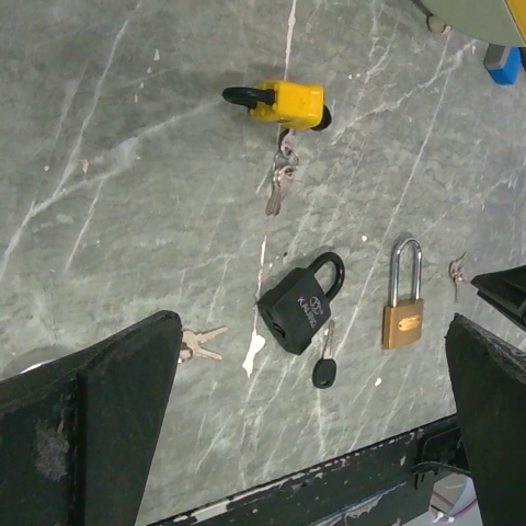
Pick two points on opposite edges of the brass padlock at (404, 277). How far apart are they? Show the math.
Actual size ≈ 11.7 cm
Edges: (402, 346), (406, 236)
Apparent size = √((406 − 402)² + (346 − 236)²) = 110 px
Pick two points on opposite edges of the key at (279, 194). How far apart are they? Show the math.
Actual size ≈ 4.1 cm
Edges: (275, 215), (286, 164)
Apparent size = √((286 − 275)² + (215 − 164)²) = 52 px
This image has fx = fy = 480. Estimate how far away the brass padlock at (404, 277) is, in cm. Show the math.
Distance from the camera = focal length × actual size / apparent size = 480 × 11.7 / 110 = 51.1 cm
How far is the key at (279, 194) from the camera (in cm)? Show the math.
Distance from the camera = focal length × actual size / apparent size = 480 × 4.1 / 52 = 37.8 cm
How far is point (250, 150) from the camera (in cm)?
35.1
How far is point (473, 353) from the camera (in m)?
0.12
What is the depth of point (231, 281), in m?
0.36
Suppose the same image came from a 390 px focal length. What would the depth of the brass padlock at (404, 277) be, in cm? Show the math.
Distance from the camera = focal length × actual size / apparent size = 390 × 11.7 / 110 = 41.5 cm
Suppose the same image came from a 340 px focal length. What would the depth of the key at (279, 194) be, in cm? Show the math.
Distance from the camera = focal length × actual size / apparent size = 340 × 4.1 / 52 = 26.8 cm
